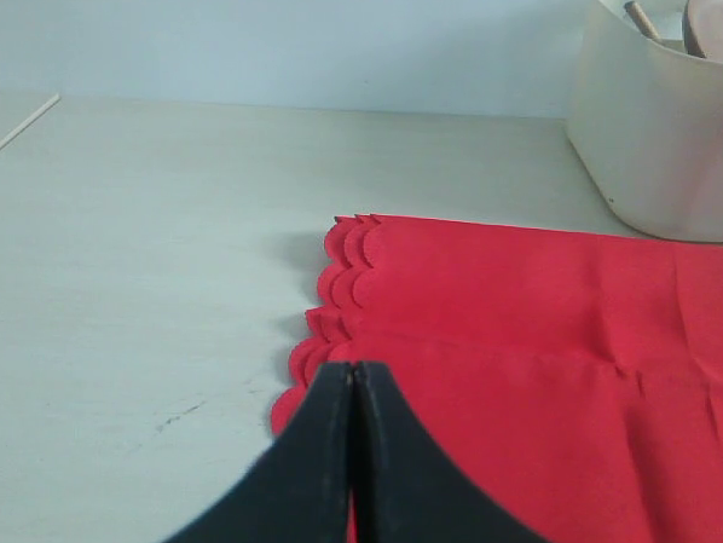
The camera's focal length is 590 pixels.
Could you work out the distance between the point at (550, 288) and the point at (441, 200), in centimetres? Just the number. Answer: 14.3
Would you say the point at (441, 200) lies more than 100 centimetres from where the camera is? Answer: No
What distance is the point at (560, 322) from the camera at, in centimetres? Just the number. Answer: 39.0
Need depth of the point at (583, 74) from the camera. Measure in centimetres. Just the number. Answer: 56.7
